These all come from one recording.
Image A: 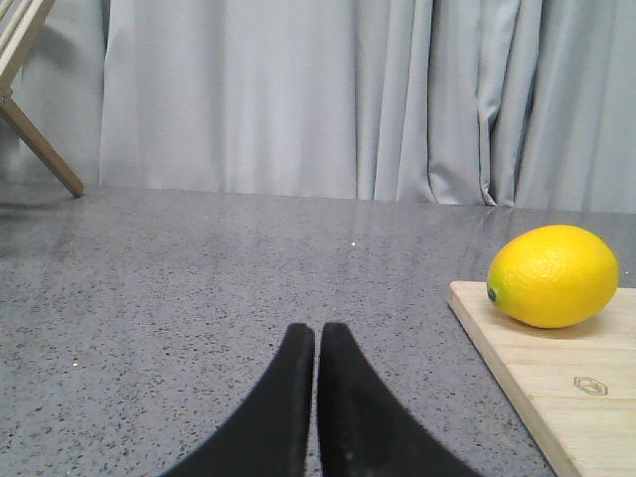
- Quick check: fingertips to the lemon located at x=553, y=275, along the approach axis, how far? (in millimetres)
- ~173 mm.
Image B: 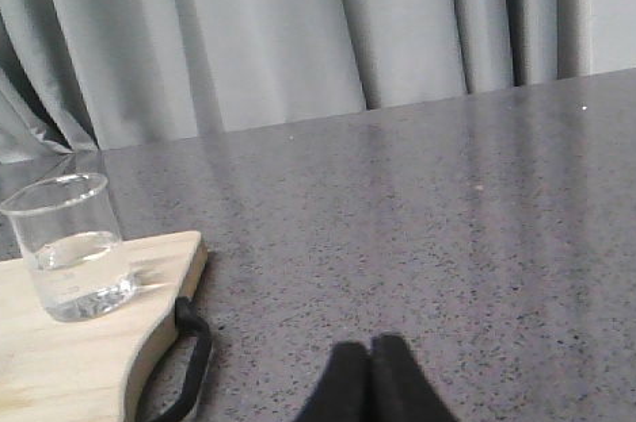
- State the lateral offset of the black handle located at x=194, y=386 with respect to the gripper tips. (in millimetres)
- 72 mm to the left.
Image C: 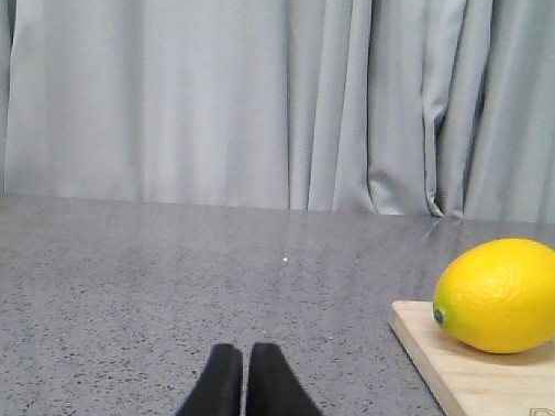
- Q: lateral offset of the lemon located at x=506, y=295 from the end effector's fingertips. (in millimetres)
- 147 mm to the right.
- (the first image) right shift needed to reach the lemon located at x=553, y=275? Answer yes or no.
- Yes.
